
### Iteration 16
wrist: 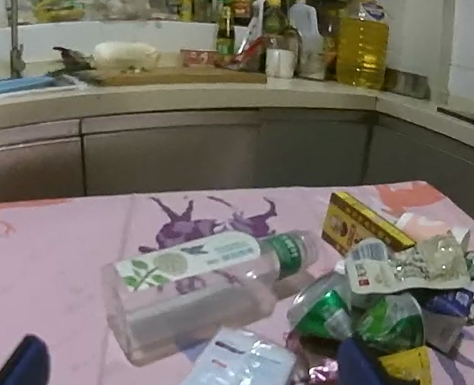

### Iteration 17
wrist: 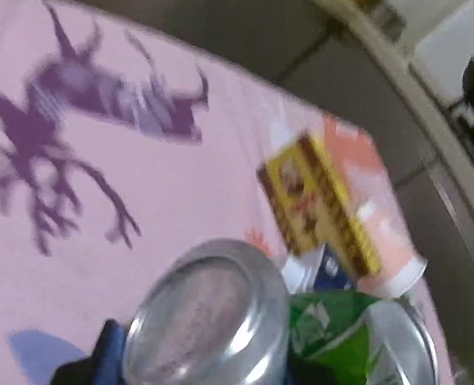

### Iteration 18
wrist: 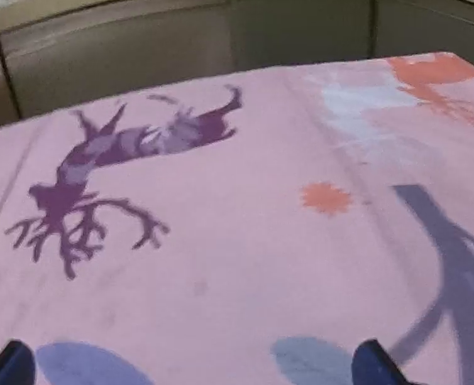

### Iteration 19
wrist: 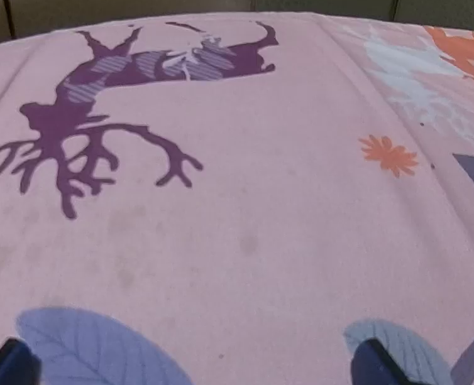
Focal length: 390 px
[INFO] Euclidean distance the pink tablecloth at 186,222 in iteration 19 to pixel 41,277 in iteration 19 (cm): 5.7
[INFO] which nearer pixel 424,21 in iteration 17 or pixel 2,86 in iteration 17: pixel 2,86 in iteration 17
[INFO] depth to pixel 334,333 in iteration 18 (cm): 15.9
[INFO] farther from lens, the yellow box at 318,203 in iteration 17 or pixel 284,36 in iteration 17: pixel 284,36 in iteration 17
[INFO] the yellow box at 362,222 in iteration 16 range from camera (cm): 39.1
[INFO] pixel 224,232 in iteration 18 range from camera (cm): 21.1
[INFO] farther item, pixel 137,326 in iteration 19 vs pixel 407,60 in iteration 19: pixel 407,60 in iteration 19
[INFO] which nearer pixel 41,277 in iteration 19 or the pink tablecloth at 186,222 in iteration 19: pixel 41,277 in iteration 19
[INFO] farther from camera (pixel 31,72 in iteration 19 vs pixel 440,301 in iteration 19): pixel 31,72 in iteration 19
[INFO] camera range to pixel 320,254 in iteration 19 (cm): 14.0
